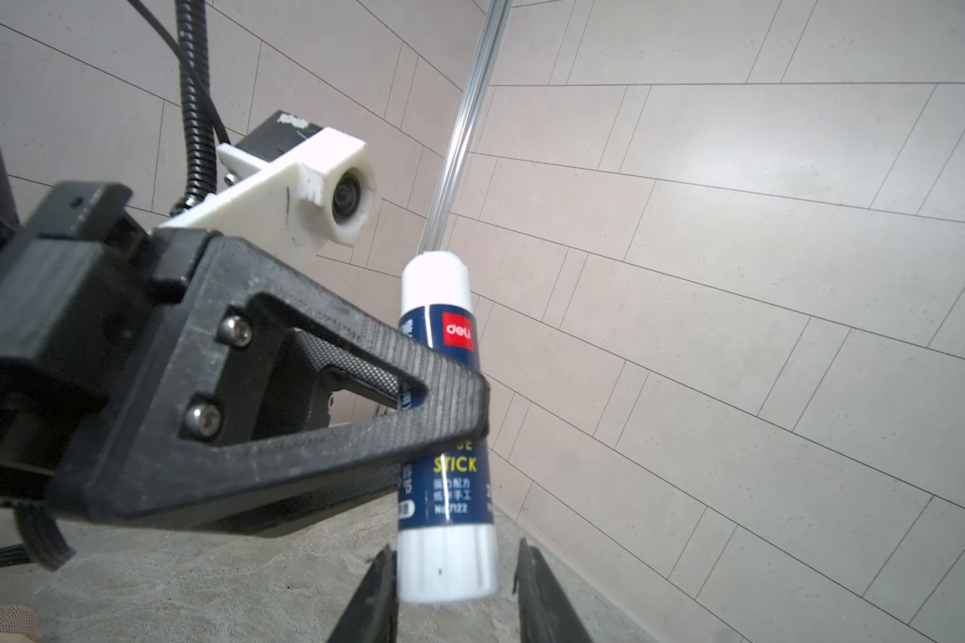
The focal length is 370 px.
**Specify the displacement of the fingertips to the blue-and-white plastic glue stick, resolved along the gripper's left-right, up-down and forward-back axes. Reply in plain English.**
About 1 millimeter to the left, 13 millimeters up and 3 millimeters back.

